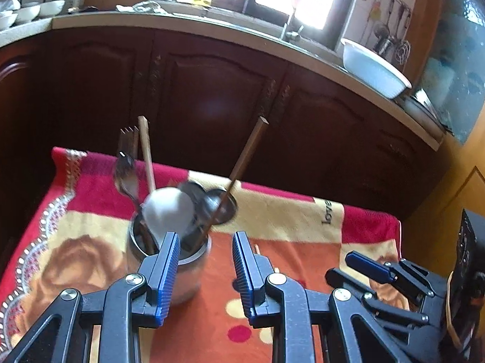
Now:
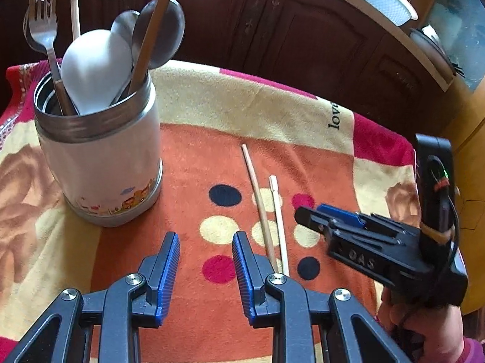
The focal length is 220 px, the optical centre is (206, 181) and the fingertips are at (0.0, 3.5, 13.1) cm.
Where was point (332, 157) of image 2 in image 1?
[322, 247]
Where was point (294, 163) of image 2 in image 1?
[293, 256]
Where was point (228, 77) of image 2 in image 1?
[247, 191]
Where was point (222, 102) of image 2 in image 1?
[241, 213]
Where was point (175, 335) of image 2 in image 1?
out of view
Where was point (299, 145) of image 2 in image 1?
[297, 242]
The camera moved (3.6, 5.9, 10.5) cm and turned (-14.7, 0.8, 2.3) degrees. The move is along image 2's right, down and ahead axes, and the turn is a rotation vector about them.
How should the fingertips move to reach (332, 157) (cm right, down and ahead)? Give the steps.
Same point in image 1: (322, 247)
Lens distortion: too large to triangulate
Estimated depth ≈ 29.8 cm
Right of the camera ≈ 19.3 cm
Down from the camera ≈ -3.8 cm
From the fingertips = (right, down, depth) − fingertips = (19.3, -3.8, 29.8) − (0.0, 3.5, 13.1) = (19.3, -7.3, 16.7) cm
Between the fingers? no
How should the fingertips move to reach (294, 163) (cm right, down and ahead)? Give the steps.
Same point in image 1: (293, 256)
Lens distortion: too large to triangulate
Estimated depth ≈ 27.9 cm
Right of the camera ≈ 11.9 cm
Down from the camera ≈ -2.5 cm
From the fingertips = (right, down, depth) − fingertips = (11.9, -2.5, 27.9) − (0.0, 3.5, 13.1) = (11.9, -6.0, 14.8) cm
Between the fingers? no
